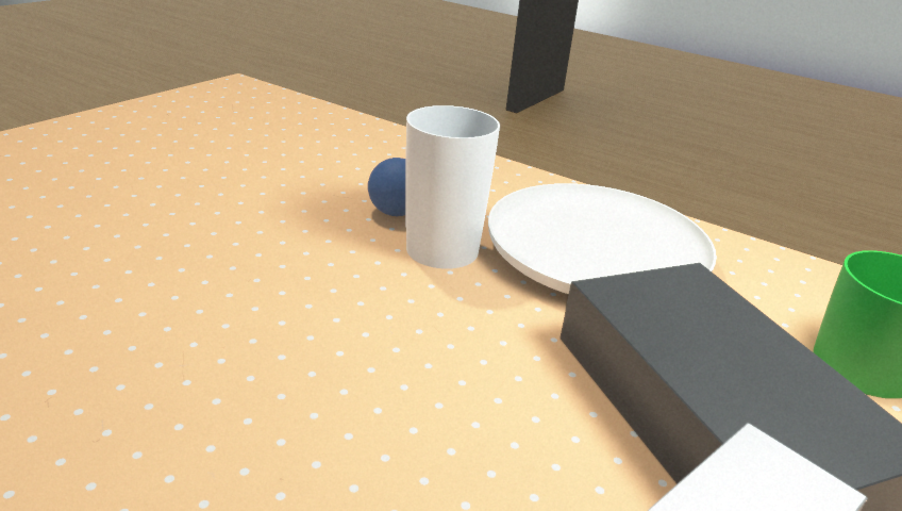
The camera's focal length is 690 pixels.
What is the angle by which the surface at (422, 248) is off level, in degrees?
86°
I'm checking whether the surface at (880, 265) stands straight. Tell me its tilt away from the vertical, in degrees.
1°
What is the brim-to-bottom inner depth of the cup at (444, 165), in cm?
11.7 centimetres
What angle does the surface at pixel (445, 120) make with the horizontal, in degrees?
89°
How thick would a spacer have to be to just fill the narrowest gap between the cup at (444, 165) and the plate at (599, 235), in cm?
0.7 centimetres
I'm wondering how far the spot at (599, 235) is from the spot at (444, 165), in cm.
19.6 centimetres
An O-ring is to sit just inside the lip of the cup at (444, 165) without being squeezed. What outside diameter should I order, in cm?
7.4 centimetres
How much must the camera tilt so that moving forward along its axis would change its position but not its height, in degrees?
30°
